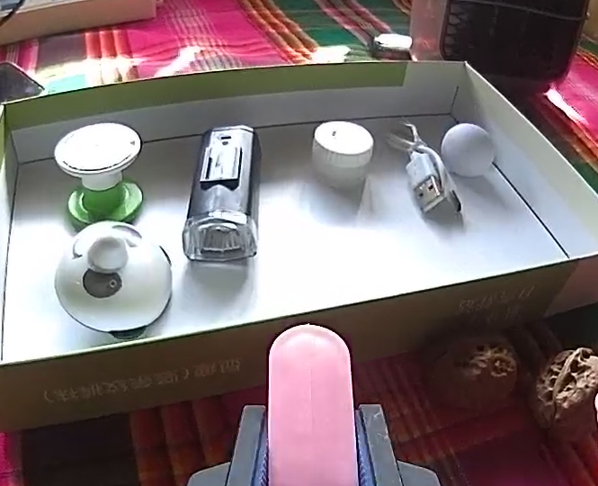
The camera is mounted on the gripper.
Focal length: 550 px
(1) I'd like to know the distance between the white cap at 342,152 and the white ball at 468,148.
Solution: Approx. 6.4 cm.
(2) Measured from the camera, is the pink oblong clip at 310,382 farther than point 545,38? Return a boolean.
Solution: False
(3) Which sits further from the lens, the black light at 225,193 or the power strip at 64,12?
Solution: The power strip.
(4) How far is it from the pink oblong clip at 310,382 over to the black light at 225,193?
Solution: Approx. 11.1 cm.
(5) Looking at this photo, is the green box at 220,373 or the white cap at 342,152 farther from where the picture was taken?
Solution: The white cap.
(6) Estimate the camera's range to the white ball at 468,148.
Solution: Approx. 25.3 cm.
